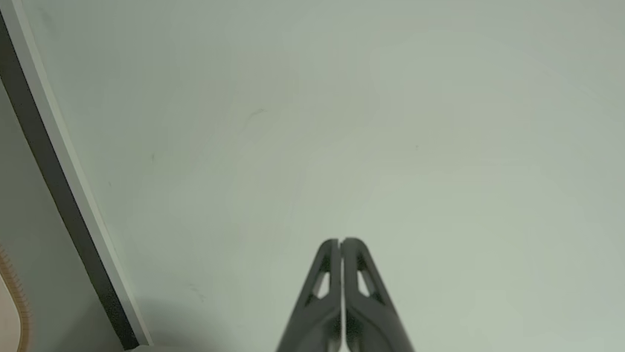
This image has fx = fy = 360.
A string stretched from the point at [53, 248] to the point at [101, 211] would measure 10.1 centimeters.
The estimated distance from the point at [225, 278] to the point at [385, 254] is 31.8 centimeters.
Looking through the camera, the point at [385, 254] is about 65.6 centimeters away.
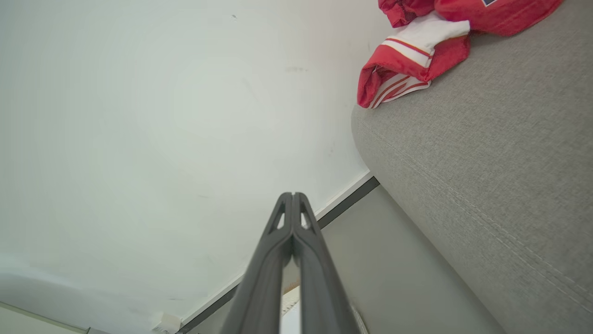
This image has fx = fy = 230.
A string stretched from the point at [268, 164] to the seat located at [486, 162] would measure 51.5 centimeters.
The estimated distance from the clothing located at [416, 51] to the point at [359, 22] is 31.3 centimeters.
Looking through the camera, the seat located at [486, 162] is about 18.5 centimeters away.
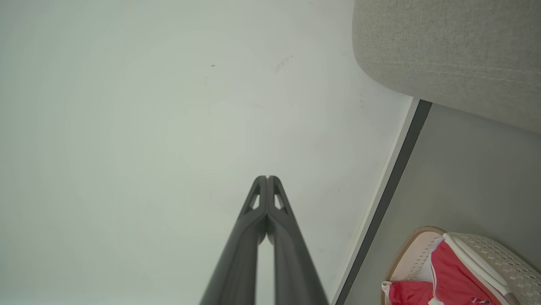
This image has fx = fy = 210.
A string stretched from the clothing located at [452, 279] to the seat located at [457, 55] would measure 39.9 centimeters.
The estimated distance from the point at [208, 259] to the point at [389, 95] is 81.8 centimeters.
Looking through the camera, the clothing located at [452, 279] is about 36.0 centimeters away.
